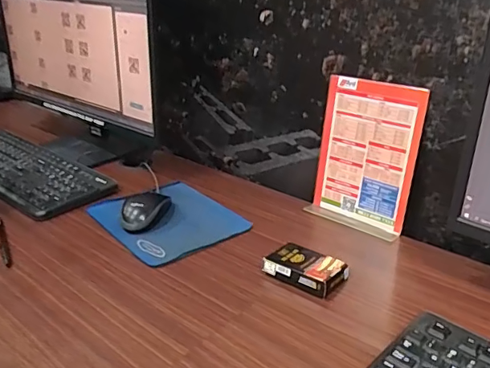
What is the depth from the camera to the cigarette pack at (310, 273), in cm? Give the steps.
Opposite edges: (268, 254), (342, 283)
True size parallel to the image plane: about 10.0 cm
Size in pixels = sqrt((342 - 268)^2 + (283 - 254)^2) = 79 px
Focal length: about 480 px
Depth = focal length * true size / size in pixels = 480 * 10.0 / 79 = 60.8 cm
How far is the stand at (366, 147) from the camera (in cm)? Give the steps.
Opposite edges: (381, 81), (352, 228)
True size parallel to the image plane: about 22.0 cm
Size in pixels = sqrt((381 - 352)^2 + (228 - 81)^2) = 150 px
Depth = focal length * true size / size in pixels = 480 * 22.0 / 150 = 70.4 cm
